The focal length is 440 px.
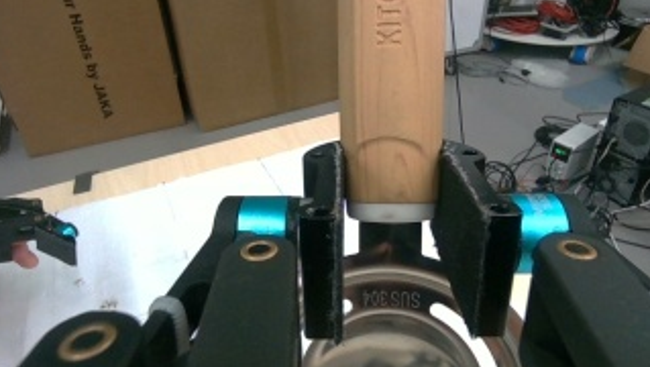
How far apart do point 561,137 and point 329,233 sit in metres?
1.719

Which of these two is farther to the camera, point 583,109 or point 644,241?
point 583,109

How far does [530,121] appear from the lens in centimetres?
200.8

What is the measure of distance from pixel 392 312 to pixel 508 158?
1835mm

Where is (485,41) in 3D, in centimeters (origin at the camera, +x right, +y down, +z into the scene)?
(102.9, -90.4, 274.0)

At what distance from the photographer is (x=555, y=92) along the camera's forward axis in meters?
2.227

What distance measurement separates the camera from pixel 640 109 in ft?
4.325

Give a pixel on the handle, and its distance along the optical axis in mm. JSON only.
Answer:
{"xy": [392, 49], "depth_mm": 99}

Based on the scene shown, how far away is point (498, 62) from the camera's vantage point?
257.0 cm

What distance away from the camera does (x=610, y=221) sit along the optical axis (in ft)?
4.611

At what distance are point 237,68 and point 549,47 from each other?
79.40 inches

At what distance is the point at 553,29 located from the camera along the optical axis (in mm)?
2515

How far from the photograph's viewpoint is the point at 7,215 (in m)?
0.376

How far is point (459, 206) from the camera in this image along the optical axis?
9.0 cm

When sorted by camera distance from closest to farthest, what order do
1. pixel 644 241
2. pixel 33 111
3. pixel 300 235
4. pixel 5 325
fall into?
pixel 300 235, pixel 5 325, pixel 644 241, pixel 33 111

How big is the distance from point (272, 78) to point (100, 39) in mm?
685

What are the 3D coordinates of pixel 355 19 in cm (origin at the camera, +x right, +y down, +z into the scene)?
(0.7, -3.7, 9.9)

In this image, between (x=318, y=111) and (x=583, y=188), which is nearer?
(x=583, y=188)
